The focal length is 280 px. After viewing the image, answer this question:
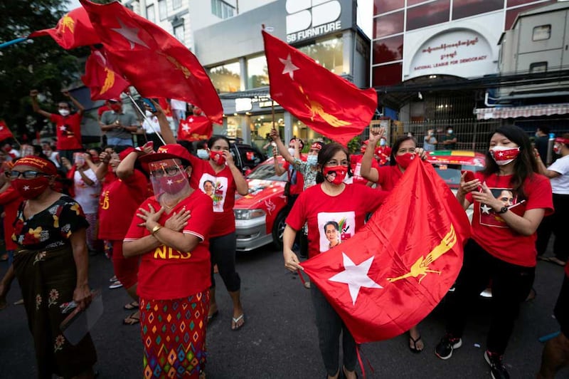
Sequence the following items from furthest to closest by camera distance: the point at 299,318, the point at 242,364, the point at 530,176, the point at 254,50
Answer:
the point at 254,50, the point at 299,318, the point at 242,364, the point at 530,176

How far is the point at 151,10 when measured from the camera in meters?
27.0

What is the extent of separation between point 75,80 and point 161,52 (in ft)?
54.2

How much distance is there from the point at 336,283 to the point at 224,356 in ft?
5.62

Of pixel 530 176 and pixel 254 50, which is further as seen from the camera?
pixel 254 50

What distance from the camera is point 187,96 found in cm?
341

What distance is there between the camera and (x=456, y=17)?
16922 mm

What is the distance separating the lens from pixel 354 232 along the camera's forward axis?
2221 millimetres

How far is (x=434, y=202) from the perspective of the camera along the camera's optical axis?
2.30 meters

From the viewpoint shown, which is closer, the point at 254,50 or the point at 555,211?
the point at 555,211

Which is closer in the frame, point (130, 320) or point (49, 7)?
point (130, 320)

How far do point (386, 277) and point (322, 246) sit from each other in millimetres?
504

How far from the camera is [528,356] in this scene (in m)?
2.76

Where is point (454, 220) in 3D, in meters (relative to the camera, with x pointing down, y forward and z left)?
(0.25, 2.29, -1.38)

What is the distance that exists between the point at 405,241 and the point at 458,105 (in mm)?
21065

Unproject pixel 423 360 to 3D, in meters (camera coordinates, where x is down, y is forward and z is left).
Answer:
(1.67, 2.77, -1.36)

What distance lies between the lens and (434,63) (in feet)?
59.4

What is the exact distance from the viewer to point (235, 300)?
336cm

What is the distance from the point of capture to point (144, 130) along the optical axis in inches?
142

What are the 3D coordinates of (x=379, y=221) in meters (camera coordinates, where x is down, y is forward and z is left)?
(0.25, 2.15, -0.72)

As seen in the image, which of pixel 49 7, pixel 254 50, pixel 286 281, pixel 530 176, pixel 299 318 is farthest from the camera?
pixel 254 50

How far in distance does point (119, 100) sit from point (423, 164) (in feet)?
17.0

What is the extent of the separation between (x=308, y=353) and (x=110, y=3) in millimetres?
3928
